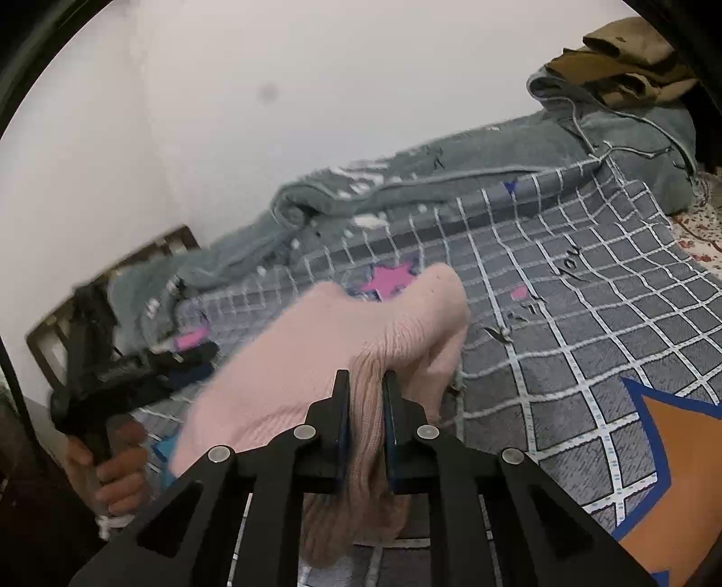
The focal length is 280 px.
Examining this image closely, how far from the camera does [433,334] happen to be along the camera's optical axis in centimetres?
14.9

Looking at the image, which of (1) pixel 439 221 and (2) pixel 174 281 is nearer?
(1) pixel 439 221

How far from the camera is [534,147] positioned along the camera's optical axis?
0.357m

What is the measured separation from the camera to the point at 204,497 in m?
0.046

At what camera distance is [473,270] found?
0.328 meters

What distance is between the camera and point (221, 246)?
71.3 centimetres

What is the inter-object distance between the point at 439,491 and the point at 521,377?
0.132 m

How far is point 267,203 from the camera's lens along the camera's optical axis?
0.976 m

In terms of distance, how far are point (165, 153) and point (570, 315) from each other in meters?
1.561

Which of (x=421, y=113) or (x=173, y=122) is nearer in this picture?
(x=421, y=113)

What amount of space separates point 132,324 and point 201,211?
2.105 ft

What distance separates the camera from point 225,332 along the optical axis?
50.0 centimetres

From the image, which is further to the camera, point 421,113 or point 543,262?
point 421,113

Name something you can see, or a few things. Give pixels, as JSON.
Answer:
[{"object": "pink garment", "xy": [325, 343]}, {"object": "dark wooden headboard", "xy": [45, 334]}]

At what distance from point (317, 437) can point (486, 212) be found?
409 millimetres

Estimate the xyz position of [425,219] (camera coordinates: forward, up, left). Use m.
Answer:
(0.418, 0.140, -0.093)

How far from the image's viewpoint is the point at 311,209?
1.843ft

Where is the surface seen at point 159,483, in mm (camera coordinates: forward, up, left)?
(186, -184, 217)
